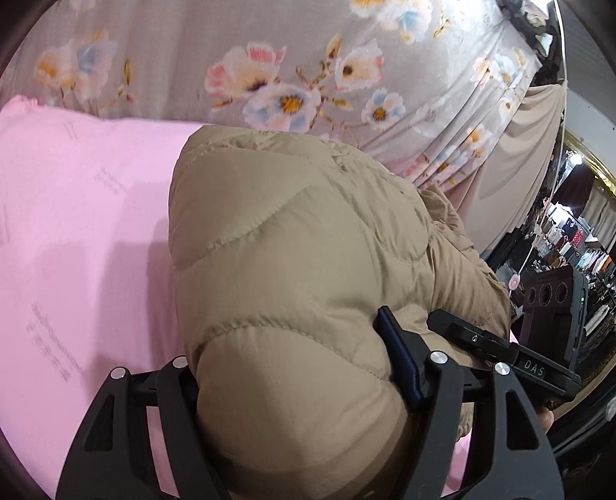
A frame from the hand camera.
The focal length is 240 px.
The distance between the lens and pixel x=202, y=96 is 48 cm.
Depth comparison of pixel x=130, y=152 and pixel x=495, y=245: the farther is pixel x=495, y=245.
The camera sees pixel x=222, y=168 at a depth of 11 cm.
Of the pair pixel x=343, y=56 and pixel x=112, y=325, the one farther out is pixel x=343, y=56.
